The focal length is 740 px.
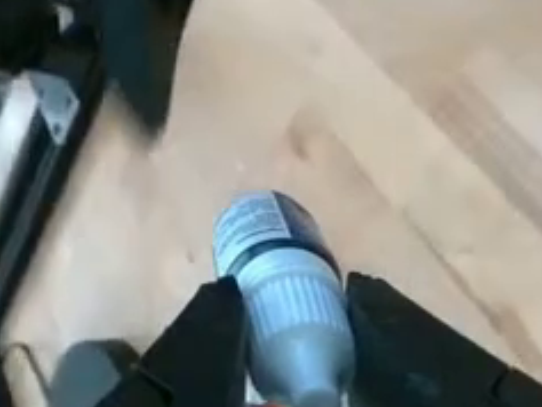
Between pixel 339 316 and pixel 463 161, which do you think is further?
pixel 463 161

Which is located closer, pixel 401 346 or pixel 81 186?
pixel 401 346

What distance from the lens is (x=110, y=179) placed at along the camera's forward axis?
0.621 metres

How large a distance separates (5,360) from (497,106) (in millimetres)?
610

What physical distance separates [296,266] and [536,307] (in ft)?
0.828

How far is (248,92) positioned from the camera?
483 mm

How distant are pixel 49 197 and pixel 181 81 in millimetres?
224

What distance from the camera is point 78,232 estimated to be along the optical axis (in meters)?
0.663

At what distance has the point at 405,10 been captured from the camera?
386 millimetres

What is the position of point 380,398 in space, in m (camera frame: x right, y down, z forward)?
(0.012, 0.022, 0.086)

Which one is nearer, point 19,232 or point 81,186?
point 81,186

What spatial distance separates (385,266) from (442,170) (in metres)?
0.061

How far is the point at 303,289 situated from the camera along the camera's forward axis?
0.334 ft

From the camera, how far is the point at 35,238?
0.722m

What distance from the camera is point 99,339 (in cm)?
62.5

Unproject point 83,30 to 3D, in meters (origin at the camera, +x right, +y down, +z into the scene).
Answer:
(-0.159, -0.146, 0.612)

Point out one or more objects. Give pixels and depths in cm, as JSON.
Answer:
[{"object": "little round bottle", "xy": [280, 300], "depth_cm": 10.1}]

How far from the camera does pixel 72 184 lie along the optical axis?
679 millimetres
